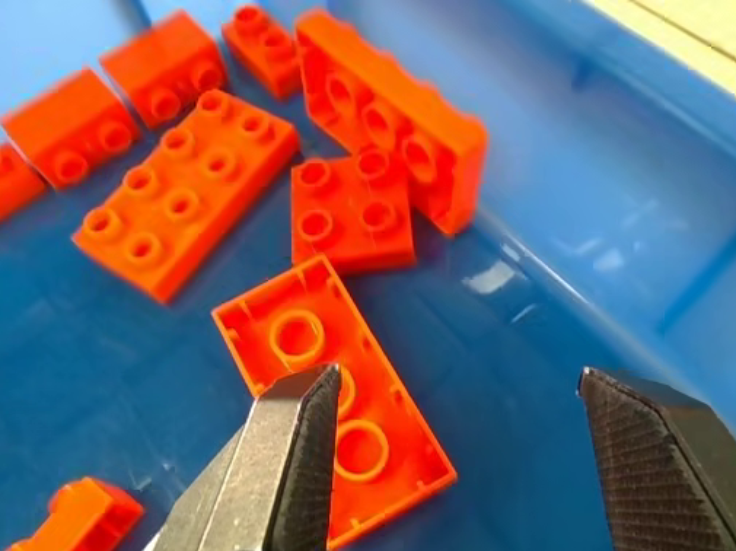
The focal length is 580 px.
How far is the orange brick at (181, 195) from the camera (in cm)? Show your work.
True size ≈ 6.5 cm
Opposite edges: (115, 273), (255, 109)
Size in pixels = √((255 - 115)² + (273 - 109)²) = 216 px
Distance from the camera = focal length · true size / size in pixels = 580 · 6.5 / 216 = 17.5 cm
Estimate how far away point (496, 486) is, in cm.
13.2
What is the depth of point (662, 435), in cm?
7.3
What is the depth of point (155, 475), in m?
0.140
